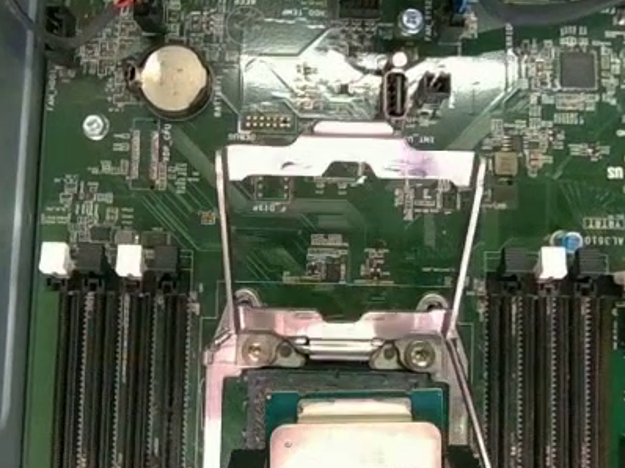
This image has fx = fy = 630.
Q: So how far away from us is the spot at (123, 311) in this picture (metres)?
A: 0.18 metres
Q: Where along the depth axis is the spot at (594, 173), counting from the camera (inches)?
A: 7 inches
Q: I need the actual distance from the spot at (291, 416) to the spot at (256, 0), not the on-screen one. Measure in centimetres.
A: 12 centimetres
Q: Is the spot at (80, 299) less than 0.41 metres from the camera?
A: Yes
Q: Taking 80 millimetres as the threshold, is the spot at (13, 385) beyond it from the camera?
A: Yes
